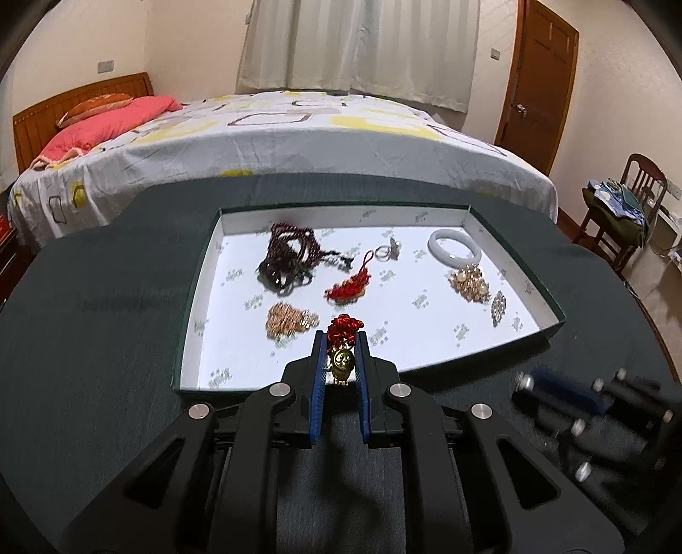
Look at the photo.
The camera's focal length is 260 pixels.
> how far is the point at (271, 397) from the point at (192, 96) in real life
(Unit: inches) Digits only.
87.8
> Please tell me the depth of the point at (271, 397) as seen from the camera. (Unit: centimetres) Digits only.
7.5
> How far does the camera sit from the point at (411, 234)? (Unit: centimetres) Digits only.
31.8
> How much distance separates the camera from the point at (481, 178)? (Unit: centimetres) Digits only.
51.9
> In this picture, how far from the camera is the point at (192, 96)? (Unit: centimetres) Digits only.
140.6
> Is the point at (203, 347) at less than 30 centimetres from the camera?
Yes
